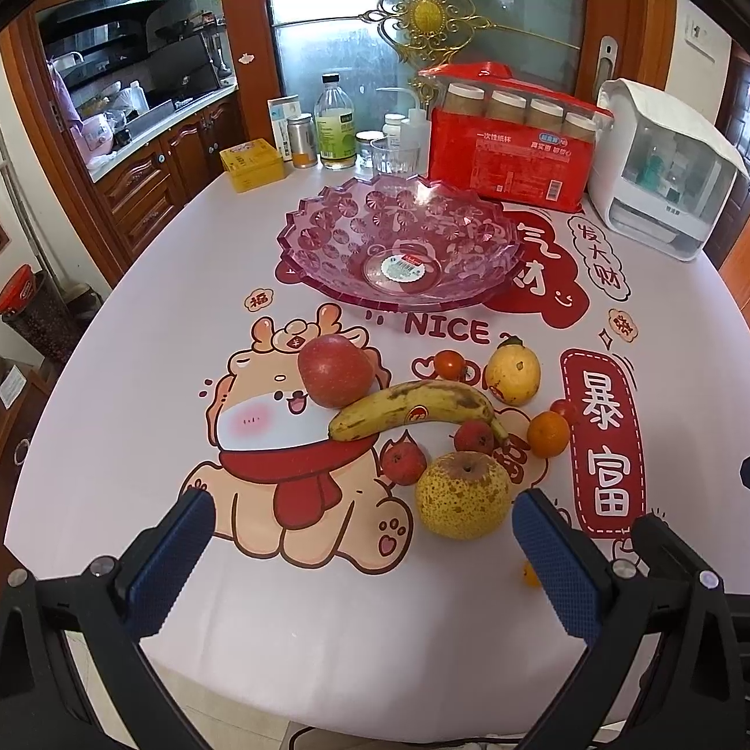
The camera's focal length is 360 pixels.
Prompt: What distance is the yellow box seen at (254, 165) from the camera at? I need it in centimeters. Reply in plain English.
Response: In this image, the depth of the yellow box seen at (254, 165) is roughly 54.2 cm.

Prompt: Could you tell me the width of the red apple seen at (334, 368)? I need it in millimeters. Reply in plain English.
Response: The real width of the red apple seen at (334, 368) is roughly 55 mm.

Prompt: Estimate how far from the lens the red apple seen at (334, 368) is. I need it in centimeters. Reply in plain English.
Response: From where the picture was taken, the red apple seen at (334, 368) is about 27.9 cm away.

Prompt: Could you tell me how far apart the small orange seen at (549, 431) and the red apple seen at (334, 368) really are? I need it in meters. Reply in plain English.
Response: Going straight from the small orange seen at (549, 431) to the red apple seen at (334, 368) covers 0.189 m.

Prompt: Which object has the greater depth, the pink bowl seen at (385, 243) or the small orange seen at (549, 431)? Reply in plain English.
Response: Checking the pink bowl seen at (385, 243) against the small orange seen at (549, 431), the farther from the camera turns out to be the pink bowl.

